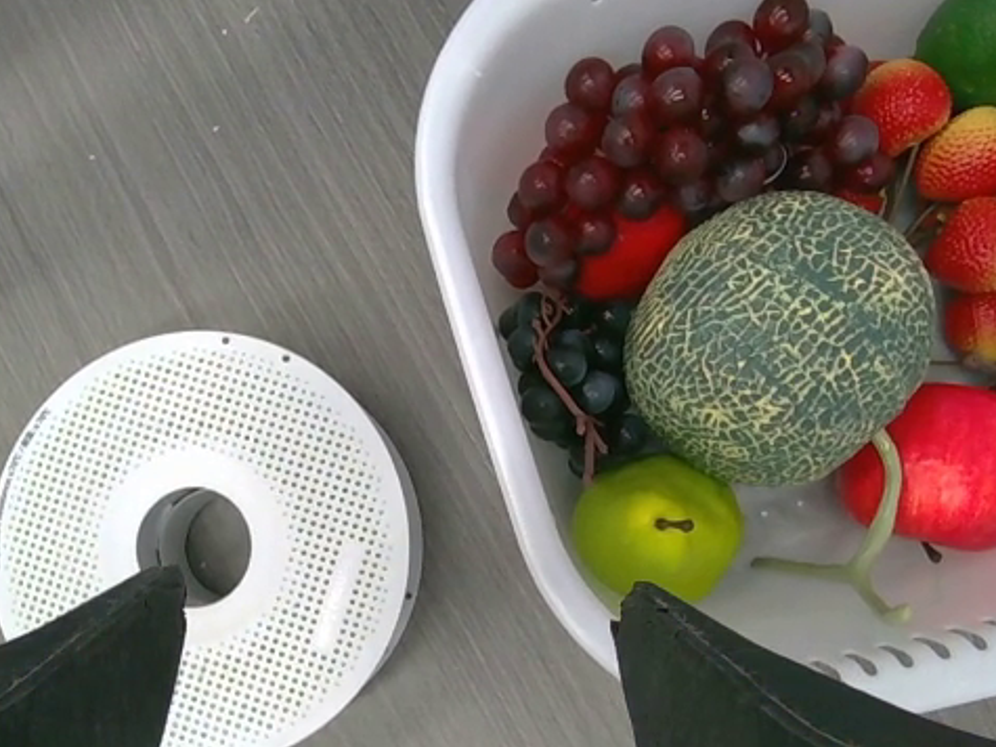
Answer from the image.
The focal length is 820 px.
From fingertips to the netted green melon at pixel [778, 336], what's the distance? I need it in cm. 21.4 cm.
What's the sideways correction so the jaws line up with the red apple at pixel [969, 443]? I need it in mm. 229 mm right.
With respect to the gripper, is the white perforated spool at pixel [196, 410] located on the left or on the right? Left.
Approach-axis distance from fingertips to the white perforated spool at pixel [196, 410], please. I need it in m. 0.189 m.
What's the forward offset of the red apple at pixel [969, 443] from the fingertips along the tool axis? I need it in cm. 14.7 cm.
